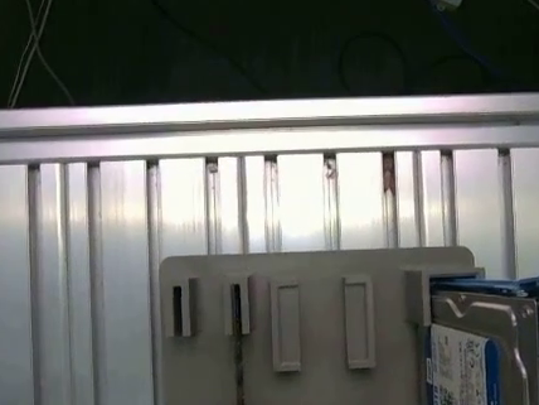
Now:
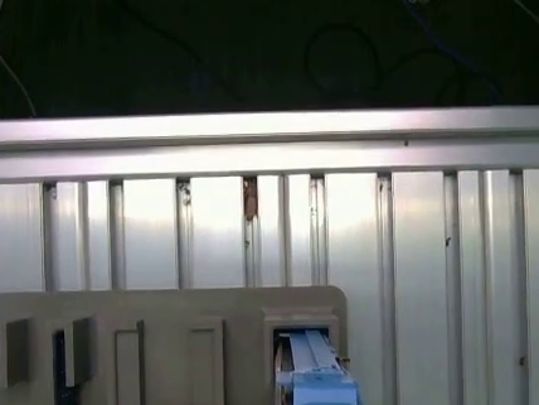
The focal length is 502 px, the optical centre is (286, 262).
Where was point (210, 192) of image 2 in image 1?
[354, 166]
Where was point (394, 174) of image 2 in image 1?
[513, 150]
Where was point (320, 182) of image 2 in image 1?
[447, 158]
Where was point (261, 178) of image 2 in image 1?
[398, 153]
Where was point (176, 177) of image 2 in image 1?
[324, 153]
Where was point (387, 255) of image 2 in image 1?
[507, 221]
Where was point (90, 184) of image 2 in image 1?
[247, 159]
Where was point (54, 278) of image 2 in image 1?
[216, 243]
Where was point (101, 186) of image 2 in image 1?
[257, 161]
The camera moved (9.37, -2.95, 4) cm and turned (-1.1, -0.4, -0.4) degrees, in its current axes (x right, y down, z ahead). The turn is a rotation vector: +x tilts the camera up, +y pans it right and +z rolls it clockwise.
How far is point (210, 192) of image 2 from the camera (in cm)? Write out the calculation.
Match in image 1: (354, 166)
Lens distortion: small
Corrected for the turn = (354, 166) rotated by (1.1, 0.4, 0.4) degrees = (359, 156)
Disparity in x = 359 - 210 = 149 px
Pixels from centre = 359 - 286 = 73 px
Depth = (focal length * move right - pixels from centre * move ahead) / disparity = (502 * 9.37 - 73 * 4) / 149 = (4703.74 - 292) / 149 = 4411.74 / 149 = 29.6 cm
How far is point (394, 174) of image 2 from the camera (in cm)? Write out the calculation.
Match in image 1: (513, 150)
Lens distortion: small
Corrected for the turn = (513, 150) rotated by (1.1, 0.4, 0.4) degrees = (519, 141)
Disparity in x = 519 - 394 = 125 px
Pixels from centre = 519 - 286 = 233 px
Depth = (focal length * move right - pixels from centre * move ahead) / disparity = (502 * 9.37 - 233 * 4) / 125 = (4703.74 - 932) / 125 = 3771.74 / 125 = 30.2 cm
